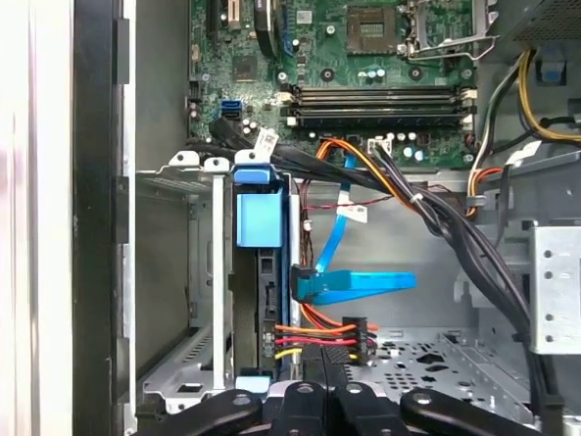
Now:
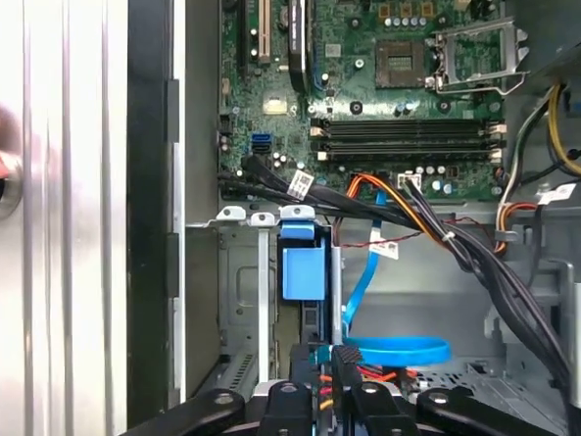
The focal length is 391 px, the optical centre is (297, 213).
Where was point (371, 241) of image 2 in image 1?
[339, 204]
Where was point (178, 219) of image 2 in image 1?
[128, 163]
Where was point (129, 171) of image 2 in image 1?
[76, 112]
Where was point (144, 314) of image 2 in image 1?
[91, 259]
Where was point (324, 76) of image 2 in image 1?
[295, 42]
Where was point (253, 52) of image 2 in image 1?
[222, 17]
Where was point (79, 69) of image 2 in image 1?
[46, 36]
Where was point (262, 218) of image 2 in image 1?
[216, 163]
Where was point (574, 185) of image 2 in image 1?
[540, 142]
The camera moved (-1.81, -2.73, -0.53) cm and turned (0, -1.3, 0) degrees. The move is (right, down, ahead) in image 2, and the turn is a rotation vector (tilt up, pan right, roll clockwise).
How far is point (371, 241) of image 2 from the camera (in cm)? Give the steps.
Same point in image 1: (339, 204)
Lens distortion: small
Corrected for the turn = (339, 204) rotated by (0, 1.3, 0) degrees = (348, 204)
Shift in y = 204 - 241 = -37 px
Pixels from centre = 204 - 213 = -9 px
Depth = (focal length * move down - pixels from centre * move ahead) / shift = (391 * (-2.73) - (-9) * (-0.53)) / (-37) = (-1067.43 - 4.77) / (-37) = -1072.2 / (-37) = 29.0 cm
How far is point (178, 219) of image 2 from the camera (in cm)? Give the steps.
Same point in image 1: (128, 163)
Lens distortion: small
Corrected for the turn = (128, 163) rotated by (0, 1.3, 0) degrees = (138, 163)
Shift in y = 163 - 219 = -56 px
Pixels from centre = 163 - 213 = -50 px
Depth = (focal length * move down - pixels from centre * move ahead) / shift = (391 * (-2.73) - (-50) * (-0.53)) / (-56) = (-1067.43 - 26.5) / (-56) = -1093.93 / (-56) = 19.5 cm
